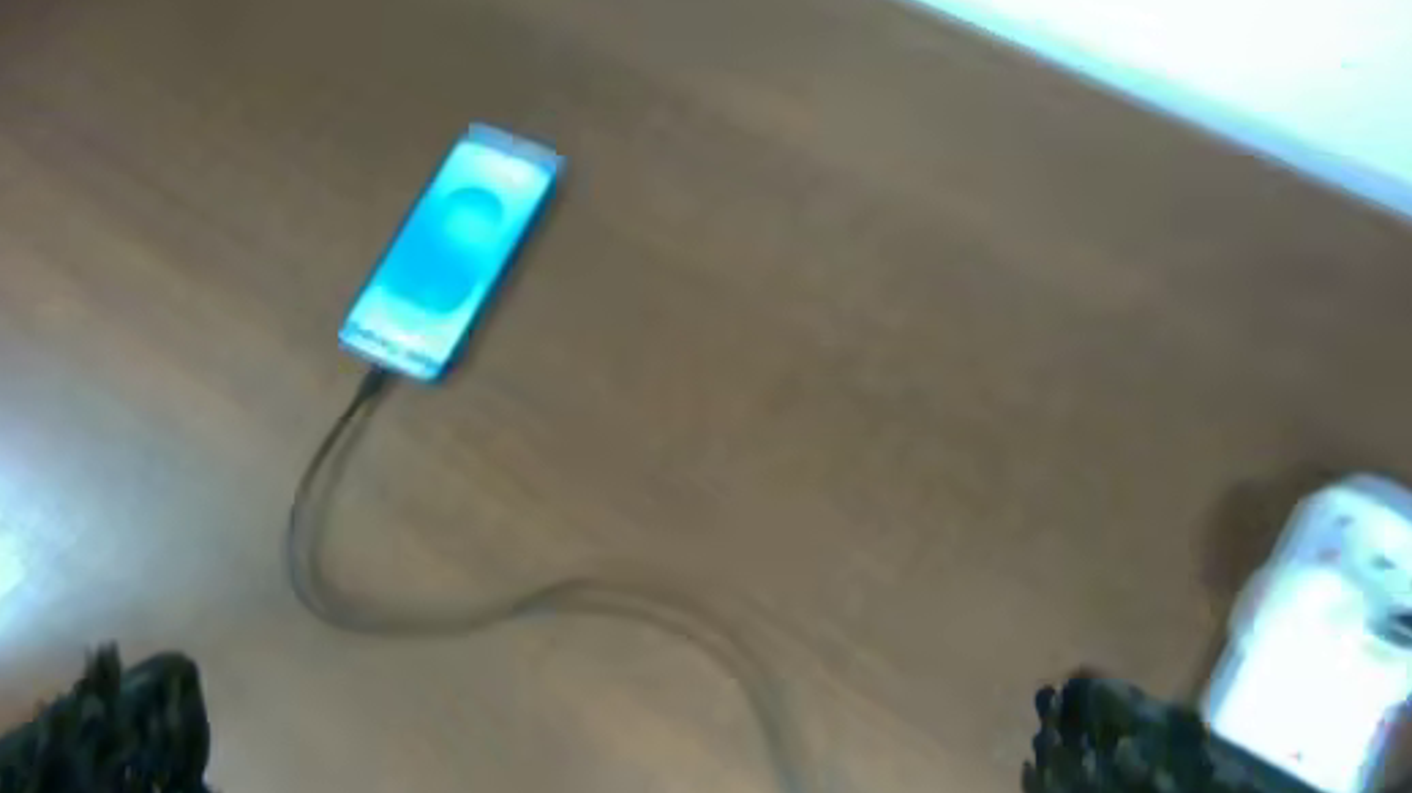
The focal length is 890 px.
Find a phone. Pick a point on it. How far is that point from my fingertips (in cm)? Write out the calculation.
Where the fingertips would meet: pixel (633, 705), depth ≈ 9.5 cm
Phone: pixel (470, 219), depth ≈ 56.0 cm
Forward = object depth - fingertip depth = 56.0 - 9.5 = 46.5 cm
Right of the fingertips ≈ -10.4 cm
Down from the fingertips ≈ -13.7 cm
Total distance = √(forward² + right² + down²) = √(46.5² + (-10.4)² + (-13.7)²) = 49.6 cm
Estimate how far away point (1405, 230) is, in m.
0.52
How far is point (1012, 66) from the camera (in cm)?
57.8
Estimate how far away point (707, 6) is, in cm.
61.2
